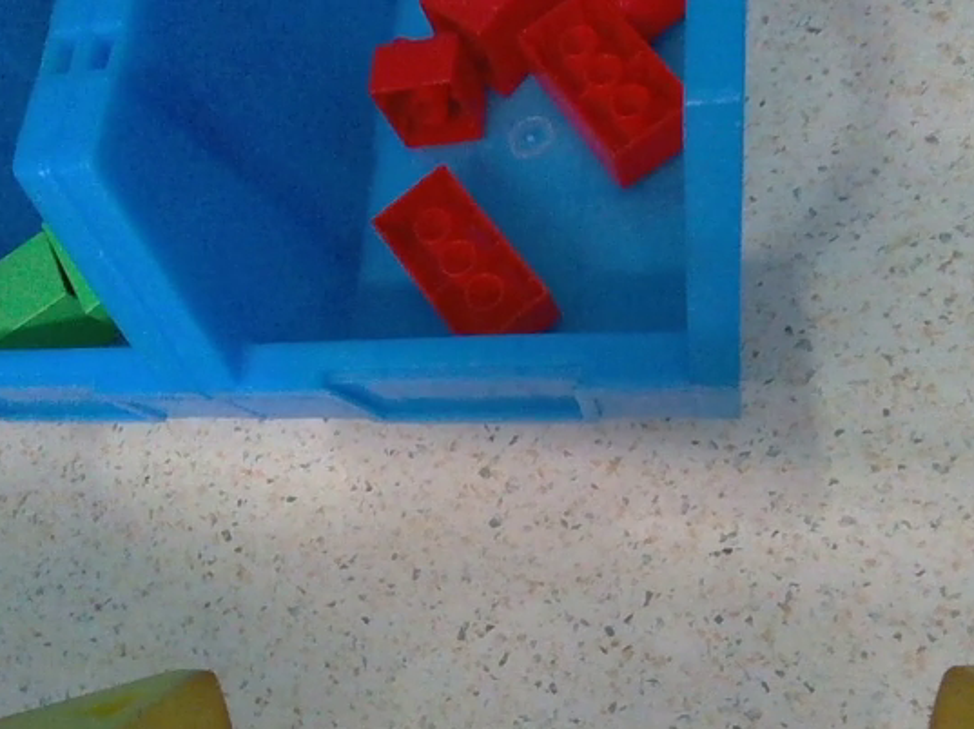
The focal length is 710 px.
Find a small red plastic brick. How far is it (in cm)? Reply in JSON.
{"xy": [457, 254], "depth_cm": 23.1}
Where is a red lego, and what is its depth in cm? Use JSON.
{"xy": [597, 68], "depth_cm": 23.6}
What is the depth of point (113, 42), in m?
0.17
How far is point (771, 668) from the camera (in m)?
0.20
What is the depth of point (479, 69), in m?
0.26
